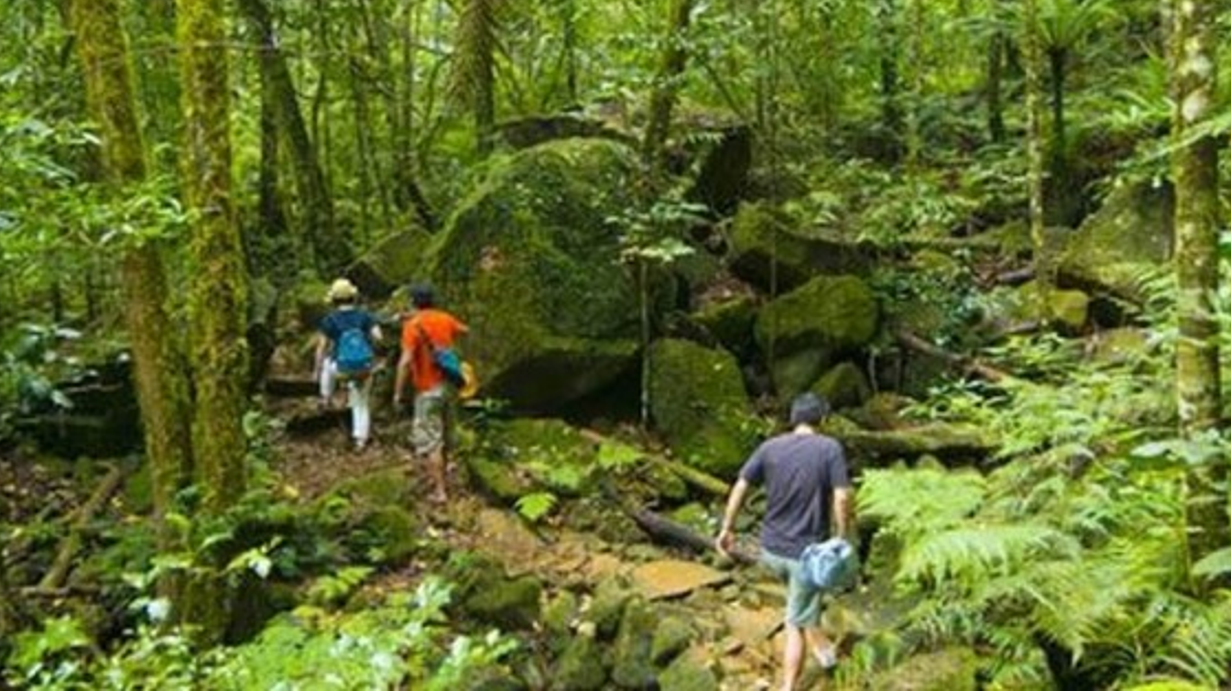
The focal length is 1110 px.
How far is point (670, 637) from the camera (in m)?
6.895
